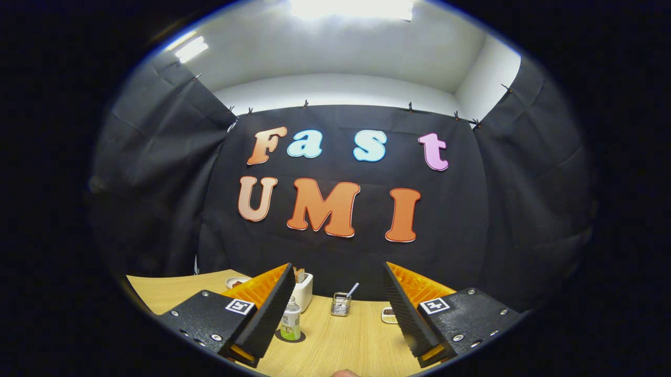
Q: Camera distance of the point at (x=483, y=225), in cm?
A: 64.5 centimeters
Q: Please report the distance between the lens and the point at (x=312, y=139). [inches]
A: 39.0 inches
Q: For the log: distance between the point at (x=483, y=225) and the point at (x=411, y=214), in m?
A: 0.428 meters
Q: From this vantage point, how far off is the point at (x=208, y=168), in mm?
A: 1022 millimeters
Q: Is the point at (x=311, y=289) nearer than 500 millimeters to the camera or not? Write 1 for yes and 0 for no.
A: 0
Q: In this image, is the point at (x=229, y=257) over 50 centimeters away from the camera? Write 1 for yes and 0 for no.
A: 1
